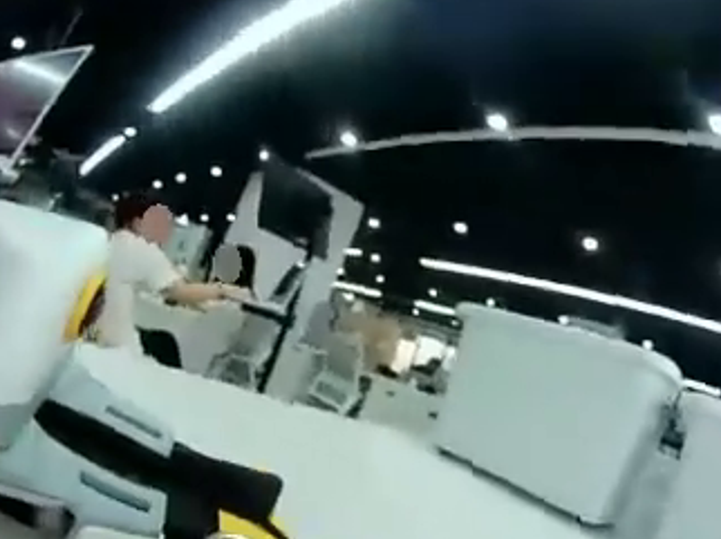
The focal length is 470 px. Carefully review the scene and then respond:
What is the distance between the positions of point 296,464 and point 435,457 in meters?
0.406

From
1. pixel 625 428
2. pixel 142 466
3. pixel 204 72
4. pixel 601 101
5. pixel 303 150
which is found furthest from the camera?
pixel 303 150

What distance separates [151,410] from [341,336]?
9.378 ft

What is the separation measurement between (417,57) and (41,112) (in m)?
2.929

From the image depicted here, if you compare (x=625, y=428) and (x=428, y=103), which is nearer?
(x=625, y=428)

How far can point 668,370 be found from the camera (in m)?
0.589

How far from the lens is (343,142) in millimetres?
4328

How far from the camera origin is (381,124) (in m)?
3.994

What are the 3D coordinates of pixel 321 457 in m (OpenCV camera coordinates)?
(-0.037, 0.192, 0.455)

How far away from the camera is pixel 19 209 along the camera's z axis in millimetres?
116

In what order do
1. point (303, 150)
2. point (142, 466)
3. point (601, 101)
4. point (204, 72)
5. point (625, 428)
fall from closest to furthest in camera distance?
point (142, 466) < point (625, 428) < point (601, 101) < point (204, 72) < point (303, 150)

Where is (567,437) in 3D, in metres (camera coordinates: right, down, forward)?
(0.335, 0.244, 0.659)

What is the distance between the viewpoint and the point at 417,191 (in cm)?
500.2

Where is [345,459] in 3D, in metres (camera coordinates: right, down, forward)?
(-0.012, 0.207, 0.489)

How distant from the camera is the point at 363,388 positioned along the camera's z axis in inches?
121.59

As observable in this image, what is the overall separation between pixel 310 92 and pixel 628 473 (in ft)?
12.465

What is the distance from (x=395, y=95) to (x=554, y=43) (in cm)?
141.6

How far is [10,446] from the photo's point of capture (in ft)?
0.351

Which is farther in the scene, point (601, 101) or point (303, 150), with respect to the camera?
point (303, 150)

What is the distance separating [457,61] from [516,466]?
9.461ft

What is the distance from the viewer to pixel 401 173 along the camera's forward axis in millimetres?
4804

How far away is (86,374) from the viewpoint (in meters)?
0.176

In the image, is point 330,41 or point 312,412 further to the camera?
point 330,41
